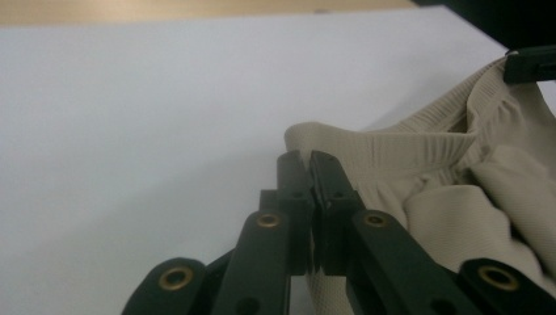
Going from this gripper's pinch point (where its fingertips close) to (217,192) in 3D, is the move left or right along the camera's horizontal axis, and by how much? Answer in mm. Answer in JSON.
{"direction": "left", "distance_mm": 45}

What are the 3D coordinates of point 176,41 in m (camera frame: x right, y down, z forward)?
(-0.089, -0.101, 0.247)

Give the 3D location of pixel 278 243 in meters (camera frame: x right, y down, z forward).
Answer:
(0.000, 0.019, 0.064)

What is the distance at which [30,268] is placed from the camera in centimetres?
12.2

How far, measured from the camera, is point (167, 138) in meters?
0.182

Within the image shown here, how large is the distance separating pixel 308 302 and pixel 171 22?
25.8 cm

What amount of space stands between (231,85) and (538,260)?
24.7cm

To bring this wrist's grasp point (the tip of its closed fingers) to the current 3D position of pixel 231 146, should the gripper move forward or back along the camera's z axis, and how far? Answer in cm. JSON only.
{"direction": "forward", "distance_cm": 7.7}

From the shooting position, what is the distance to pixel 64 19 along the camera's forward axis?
25.8 centimetres

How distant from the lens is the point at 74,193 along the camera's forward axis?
0.146 meters

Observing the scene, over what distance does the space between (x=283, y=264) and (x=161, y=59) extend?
0.219 m

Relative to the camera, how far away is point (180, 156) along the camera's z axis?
175 mm

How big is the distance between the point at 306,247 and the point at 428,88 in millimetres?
293

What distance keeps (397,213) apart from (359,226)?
129 mm

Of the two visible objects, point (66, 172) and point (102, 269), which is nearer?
point (102, 269)

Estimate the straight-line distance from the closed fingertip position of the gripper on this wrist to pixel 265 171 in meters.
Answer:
0.072

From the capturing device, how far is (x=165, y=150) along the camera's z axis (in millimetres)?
176

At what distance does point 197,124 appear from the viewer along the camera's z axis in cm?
19.5

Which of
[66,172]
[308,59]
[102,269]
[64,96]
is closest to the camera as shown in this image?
[102,269]

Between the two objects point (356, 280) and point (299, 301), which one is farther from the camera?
point (299, 301)

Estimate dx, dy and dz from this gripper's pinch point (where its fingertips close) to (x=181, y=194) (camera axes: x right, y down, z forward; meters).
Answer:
(-0.064, 0.013, 0.046)

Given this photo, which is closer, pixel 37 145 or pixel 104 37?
pixel 37 145

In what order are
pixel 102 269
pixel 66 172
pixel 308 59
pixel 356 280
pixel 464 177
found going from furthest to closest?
pixel 308 59 > pixel 464 177 > pixel 66 172 > pixel 102 269 > pixel 356 280

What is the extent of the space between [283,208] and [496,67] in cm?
26.1

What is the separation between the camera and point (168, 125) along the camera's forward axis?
0.619 feet

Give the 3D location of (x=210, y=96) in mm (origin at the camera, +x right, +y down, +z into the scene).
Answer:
(-51, -46, 216)

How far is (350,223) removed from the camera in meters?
0.071
